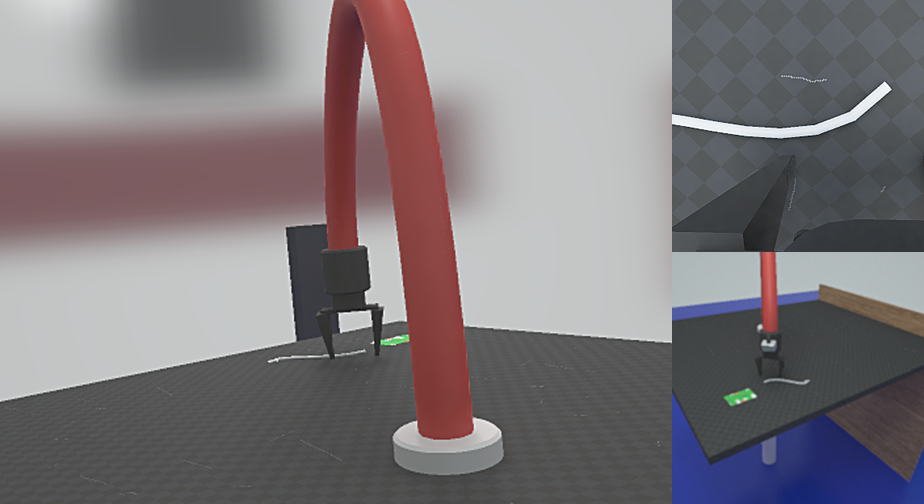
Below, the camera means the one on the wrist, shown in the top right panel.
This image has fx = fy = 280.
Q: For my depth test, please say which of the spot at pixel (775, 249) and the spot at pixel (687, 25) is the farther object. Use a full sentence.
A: Seen from the camera, of the spot at pixel (775, 249) and the spot at pixel (687, 25) the further one is the spot at pixel (775, 249).
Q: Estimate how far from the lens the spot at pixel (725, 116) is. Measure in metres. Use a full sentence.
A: The depth of the spot at pixel (725, 116) is 0.141 meters.
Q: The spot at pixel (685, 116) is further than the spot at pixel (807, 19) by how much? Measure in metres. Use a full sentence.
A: The spot at pixel (685, 116) sits deeper in the scene than the spot at pixel (807, 19), by 0.021 meters.
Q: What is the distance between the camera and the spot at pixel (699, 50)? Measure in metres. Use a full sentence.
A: The camera's distance to the spot at pixel (699, 50) comes out to 0.134 meters.
